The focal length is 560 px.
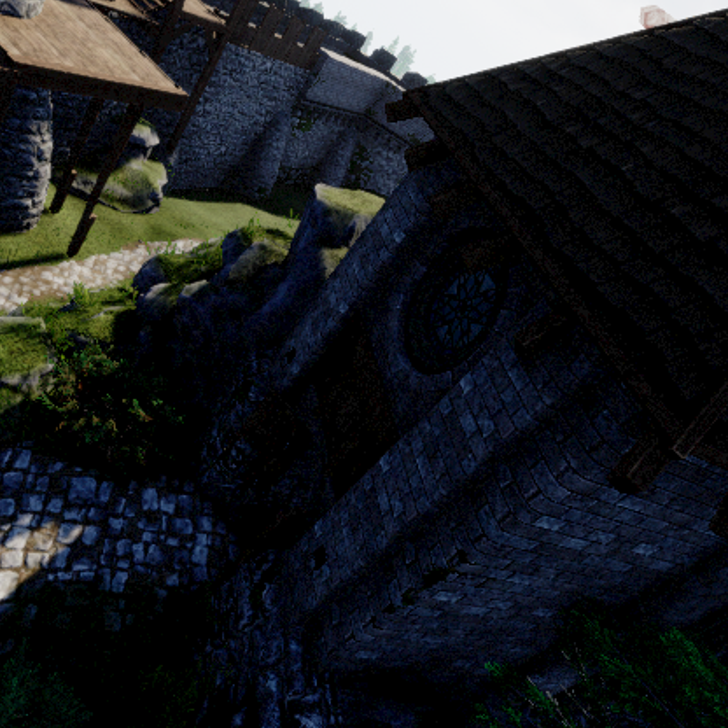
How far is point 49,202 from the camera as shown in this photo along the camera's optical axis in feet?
59.0

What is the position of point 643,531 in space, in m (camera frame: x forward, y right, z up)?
(5.98, 2.83, -1.68)

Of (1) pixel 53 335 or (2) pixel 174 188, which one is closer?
(1) pixel 53 335

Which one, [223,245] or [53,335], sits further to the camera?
[223,245]

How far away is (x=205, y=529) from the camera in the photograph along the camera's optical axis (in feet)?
32.8

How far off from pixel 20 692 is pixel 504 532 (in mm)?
5693

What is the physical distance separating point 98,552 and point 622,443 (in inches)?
306

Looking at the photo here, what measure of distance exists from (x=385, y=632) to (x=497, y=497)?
2279mm

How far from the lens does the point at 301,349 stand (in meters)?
9.73

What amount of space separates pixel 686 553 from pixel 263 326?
7.76 meters

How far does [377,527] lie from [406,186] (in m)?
5.01

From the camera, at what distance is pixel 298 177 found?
125 feet

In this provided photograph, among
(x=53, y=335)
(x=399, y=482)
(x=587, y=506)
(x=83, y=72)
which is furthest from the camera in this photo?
(x=83, y=72)

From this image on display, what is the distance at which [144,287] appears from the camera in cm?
1332

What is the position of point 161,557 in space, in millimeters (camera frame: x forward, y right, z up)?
(9223, -3315, -3137)

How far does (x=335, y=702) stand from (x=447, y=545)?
8.95ft

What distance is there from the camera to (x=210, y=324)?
11200 mm

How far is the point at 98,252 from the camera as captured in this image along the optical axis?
18.0 m

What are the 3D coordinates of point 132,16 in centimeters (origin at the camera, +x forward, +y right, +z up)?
(1754, -771, 1155)

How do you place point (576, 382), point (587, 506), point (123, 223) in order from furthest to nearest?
point (123, 223) → point (587, 506) → point (576, 382)

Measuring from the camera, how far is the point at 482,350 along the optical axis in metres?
6.45

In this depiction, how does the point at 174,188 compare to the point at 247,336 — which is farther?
the point at 174,188

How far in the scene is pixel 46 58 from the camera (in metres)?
11.8
